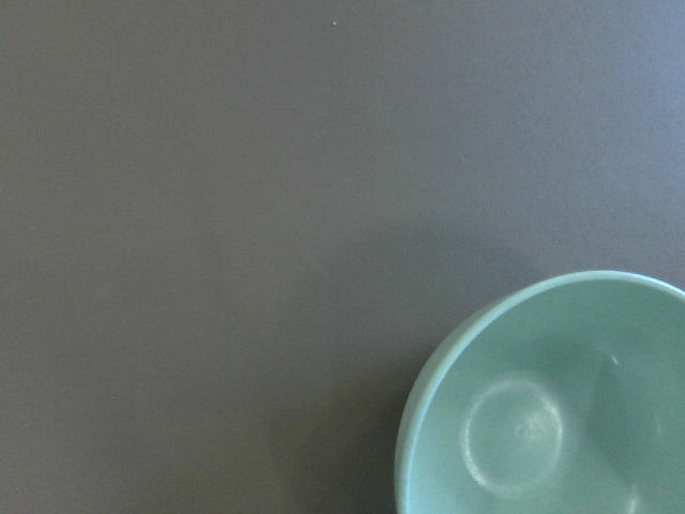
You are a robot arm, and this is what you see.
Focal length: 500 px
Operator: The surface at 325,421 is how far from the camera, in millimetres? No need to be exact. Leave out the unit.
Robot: 202
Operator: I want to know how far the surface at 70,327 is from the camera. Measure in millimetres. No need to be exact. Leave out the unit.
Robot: 191
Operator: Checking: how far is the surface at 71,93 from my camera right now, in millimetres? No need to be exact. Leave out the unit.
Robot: 195
